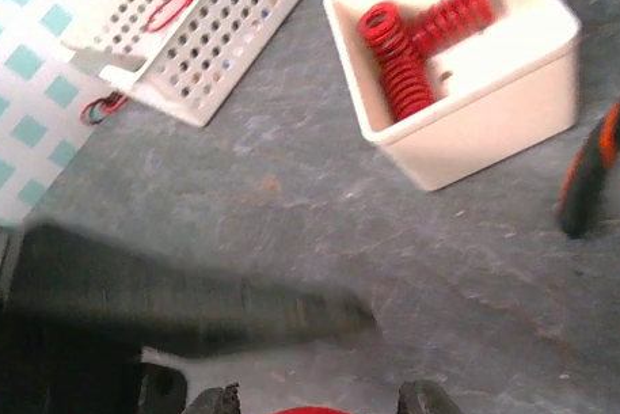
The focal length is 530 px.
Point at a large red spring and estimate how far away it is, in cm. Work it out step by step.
Position in the image: (464, 12)
Edges: (441, 0), (461, 39)
Span in the image = sqrt((461 - 441)^2 + (39 - 0)^2) = 44 px
True span: about 2.8 cm
Depth = focal length * true span / span in the image = 530 * 2.8 / 44 = 33.7 cm
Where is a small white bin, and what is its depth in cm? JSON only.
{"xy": [506, 83], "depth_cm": 24.7}
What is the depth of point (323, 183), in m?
0.371
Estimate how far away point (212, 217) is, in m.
0.420
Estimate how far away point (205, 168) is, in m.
0.455
